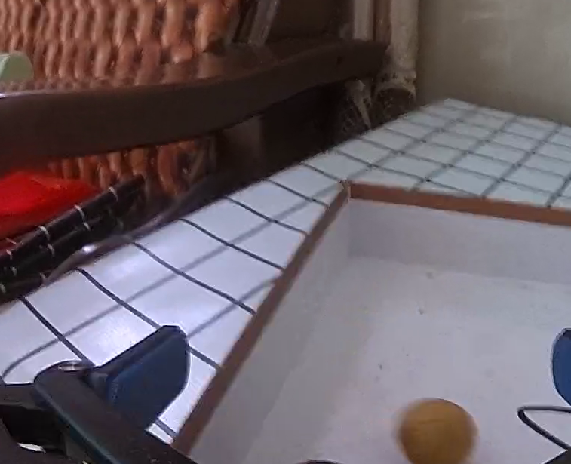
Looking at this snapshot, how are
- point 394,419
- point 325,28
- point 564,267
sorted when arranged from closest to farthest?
1. point 394,419
2. point 564,267
3. point 325,28

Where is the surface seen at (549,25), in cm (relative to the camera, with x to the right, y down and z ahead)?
(28.8, -22.9, 54.5)

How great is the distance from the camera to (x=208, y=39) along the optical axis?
563mm

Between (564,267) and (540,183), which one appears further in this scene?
(540,183)

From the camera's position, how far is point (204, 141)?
1.898 feet

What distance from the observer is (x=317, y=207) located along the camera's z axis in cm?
38.1

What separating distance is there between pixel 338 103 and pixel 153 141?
0.293 metres

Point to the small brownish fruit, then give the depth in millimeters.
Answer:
(438, 434), 173 millimeters

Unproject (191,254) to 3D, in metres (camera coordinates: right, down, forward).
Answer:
(-0.056, 0.014, 0.331)

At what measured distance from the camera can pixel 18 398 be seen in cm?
9.1

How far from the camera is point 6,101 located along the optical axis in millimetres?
307

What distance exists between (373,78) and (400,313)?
45.4 cm

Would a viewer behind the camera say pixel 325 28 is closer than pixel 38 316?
No

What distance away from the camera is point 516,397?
8.39 inches

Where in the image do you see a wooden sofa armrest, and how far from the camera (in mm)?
[71, 121], 351 mm

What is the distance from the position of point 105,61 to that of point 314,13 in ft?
0.939

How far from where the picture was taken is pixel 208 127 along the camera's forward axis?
450 millimetres

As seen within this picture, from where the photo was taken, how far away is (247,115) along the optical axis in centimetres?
48.1

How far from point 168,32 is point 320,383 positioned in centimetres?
49.3
